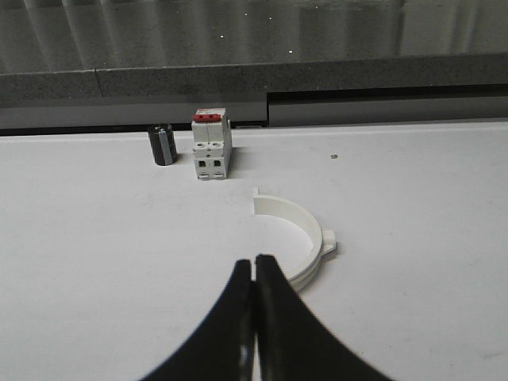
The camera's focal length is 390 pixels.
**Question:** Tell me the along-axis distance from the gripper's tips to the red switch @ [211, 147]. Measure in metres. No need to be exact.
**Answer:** 0.33 metres ahead.

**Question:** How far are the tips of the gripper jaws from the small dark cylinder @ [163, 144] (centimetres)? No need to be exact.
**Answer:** Looks like 39 centimetres.

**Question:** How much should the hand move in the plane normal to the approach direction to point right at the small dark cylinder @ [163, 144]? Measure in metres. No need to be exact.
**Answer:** You'd move 0.11 metres left and 0.06 metres down.

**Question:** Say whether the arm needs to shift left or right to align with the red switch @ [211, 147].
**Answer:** Left, as far as I can tell.

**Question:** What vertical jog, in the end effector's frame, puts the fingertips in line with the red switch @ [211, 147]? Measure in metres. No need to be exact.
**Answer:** Shift 0.05 metres down.

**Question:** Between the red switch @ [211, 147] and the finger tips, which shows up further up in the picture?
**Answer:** In the picture, the red switch @ [211, 147] appears further up.

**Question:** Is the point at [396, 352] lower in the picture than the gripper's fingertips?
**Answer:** Yes.

